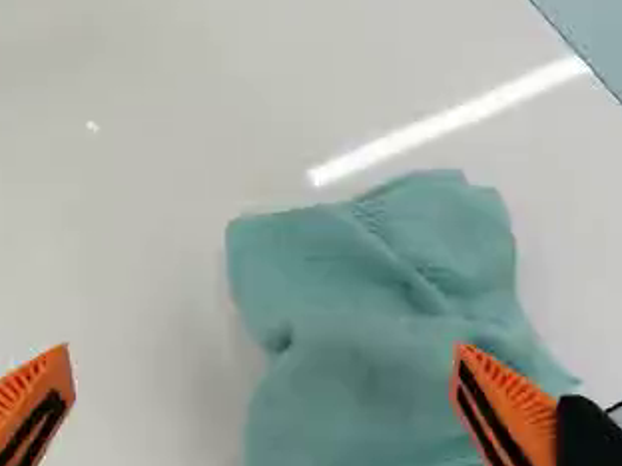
Based on this photo, what's the distance between point (x=178, y=323) and the green towel at (x=377, y=341)? A rough figure will do. Write numbers in words.

Fifteen centimetres.

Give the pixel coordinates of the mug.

Not found.

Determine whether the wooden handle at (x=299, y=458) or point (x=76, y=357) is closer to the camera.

Wooden handle not visible.

Between point (x=250, y=114) and point (x=545, y=249), what's the distance? A rough figure will do. Write numbers in words.

Twenty-three centimetres.

